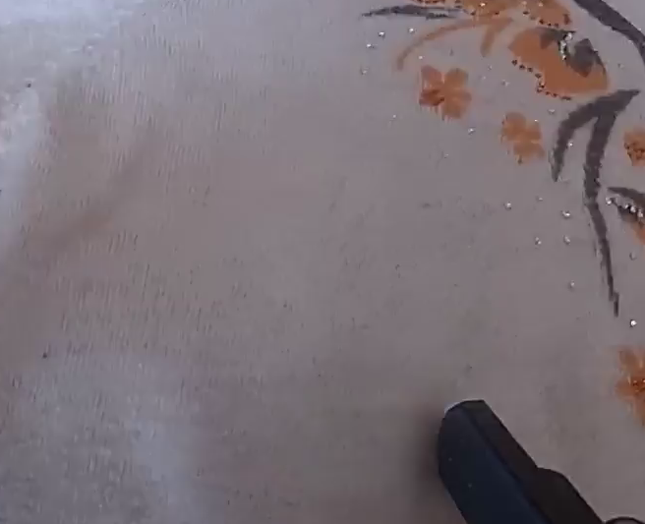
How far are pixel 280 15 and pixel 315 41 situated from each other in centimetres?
1.6

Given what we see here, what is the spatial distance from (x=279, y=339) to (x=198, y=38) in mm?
99

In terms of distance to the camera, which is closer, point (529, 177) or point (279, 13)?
point (529, 177)

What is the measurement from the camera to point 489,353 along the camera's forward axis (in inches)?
5.30

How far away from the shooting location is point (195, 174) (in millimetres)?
149

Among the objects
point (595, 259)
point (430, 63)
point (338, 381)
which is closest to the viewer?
point (338, 381)

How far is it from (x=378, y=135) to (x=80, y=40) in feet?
0.31

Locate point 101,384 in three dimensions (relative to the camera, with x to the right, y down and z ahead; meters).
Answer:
(-0.044, 0.026, 0.117)

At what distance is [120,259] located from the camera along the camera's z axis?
133 mm

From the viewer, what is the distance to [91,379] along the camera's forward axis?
117 millimetres

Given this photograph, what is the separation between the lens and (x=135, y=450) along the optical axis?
0.366 feet

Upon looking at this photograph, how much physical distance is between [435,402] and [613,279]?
0.202 feet

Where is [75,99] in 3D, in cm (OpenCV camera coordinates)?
(-6.8, -4.6, 15.6)

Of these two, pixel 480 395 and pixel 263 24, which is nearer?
pixel 480 395

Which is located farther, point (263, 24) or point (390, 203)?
point (263, 24)

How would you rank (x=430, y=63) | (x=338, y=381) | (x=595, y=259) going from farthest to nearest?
(x=430, y=63) > (x=595, y=259) > (x=338, y=381)

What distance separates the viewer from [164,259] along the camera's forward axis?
0.14 metres

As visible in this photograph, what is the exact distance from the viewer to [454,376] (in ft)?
0.43

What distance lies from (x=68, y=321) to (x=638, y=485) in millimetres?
137

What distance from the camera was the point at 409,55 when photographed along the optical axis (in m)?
0.18

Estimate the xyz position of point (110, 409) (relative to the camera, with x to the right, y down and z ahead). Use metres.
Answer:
(-0.042, 0.030, 0.115)

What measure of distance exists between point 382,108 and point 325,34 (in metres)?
0.03

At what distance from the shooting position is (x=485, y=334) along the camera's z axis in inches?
5.39
